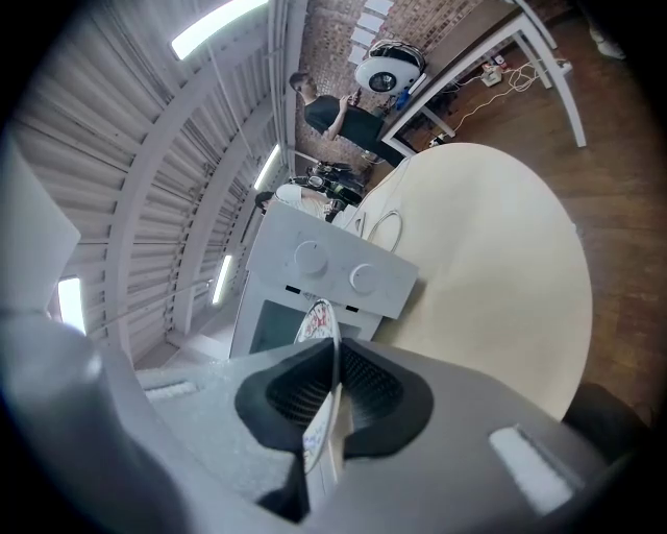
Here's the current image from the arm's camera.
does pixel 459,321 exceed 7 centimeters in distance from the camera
Yes.
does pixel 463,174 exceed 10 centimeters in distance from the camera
Yes.
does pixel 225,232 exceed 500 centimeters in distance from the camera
No.
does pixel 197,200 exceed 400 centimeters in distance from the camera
No.
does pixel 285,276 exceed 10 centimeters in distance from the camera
Yes.
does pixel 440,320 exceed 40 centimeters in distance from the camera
No.
